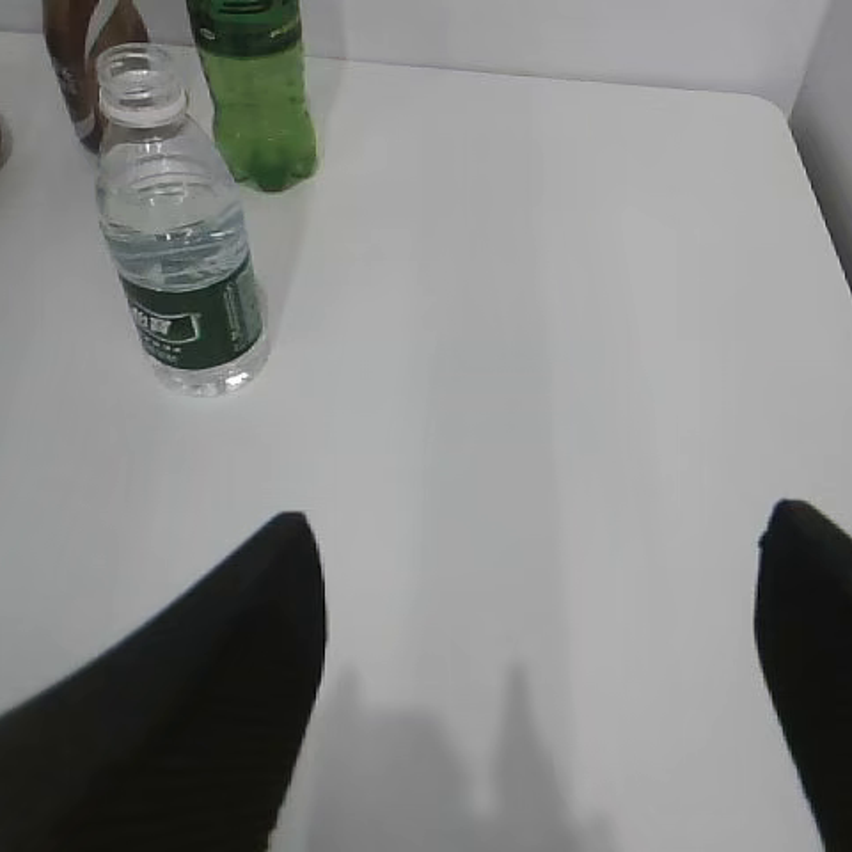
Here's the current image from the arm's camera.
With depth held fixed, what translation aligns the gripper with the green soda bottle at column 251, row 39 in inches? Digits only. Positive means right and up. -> [-5.8, +2.0]
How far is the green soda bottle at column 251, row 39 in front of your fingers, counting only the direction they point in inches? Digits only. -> 15.8
